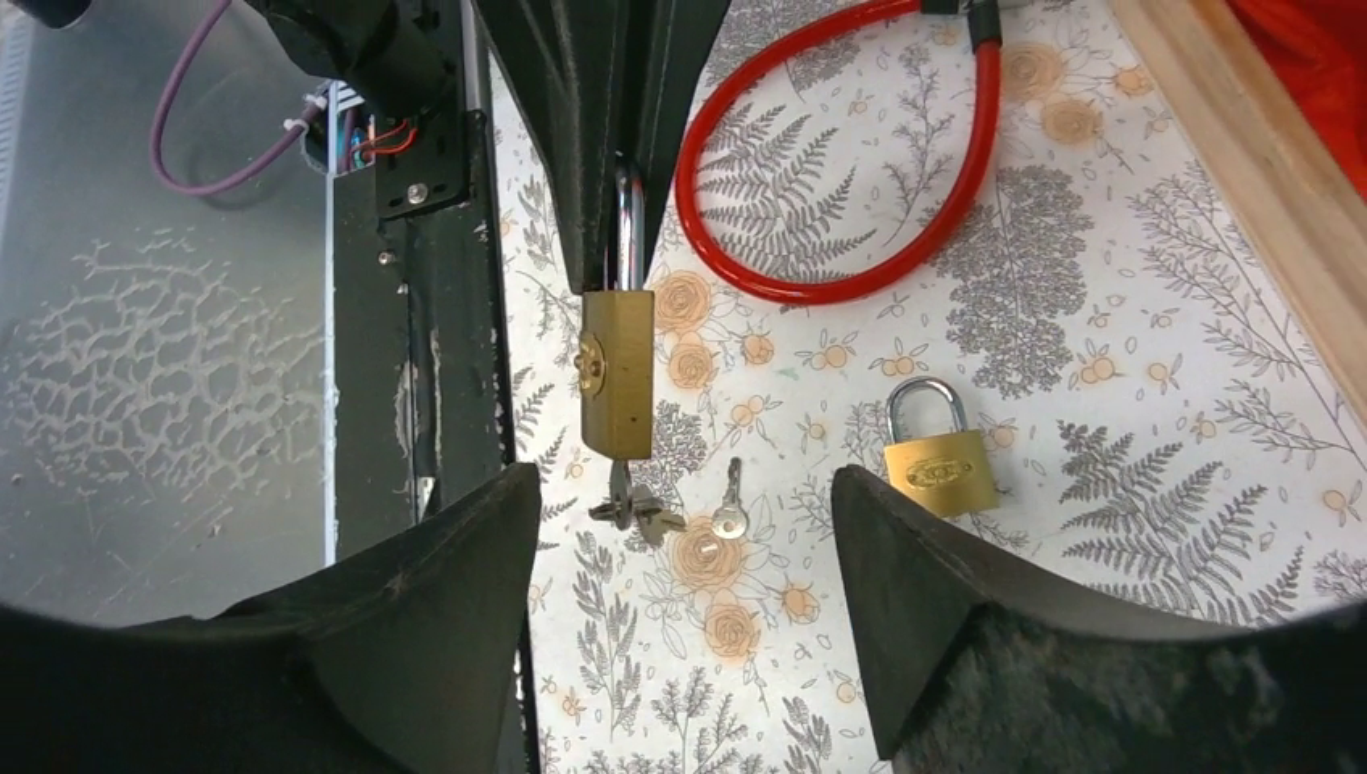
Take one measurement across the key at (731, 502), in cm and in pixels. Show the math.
Physical size ≈ 4.2 cm
Edges: (731, 460), (731, 537)
Size in the image = 537 - 460 = 77 px
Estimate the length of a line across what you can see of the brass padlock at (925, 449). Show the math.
Physical size ≈ 4.7 cm
Edges: (885, 460), (980, 436)
Size in the image = √((980 - 885)² + (460 - 436)²) = 98 px
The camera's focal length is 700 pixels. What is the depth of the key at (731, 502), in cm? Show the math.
Distance from the camera = focal length × physical size / size in the image = 700 × 4.2 / 77 = 38.2 cm
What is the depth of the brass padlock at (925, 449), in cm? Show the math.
Distance from the camera = focal length × physical size / size in the image = 700 × 4.7 / 98 = 33.6 cm
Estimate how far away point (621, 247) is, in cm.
13.7
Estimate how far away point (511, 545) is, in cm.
12.6
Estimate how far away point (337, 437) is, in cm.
45.4
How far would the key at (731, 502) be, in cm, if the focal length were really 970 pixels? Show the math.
Distance from the camera = focal length × physical size / size in the image = 970 × 4.2 / 77 = 52.9 cm
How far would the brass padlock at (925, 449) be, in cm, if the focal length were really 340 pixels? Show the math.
Distance from the camera = focal length × physical size / size in the image = 340 × 4.7 / 98 = 16.3 cm
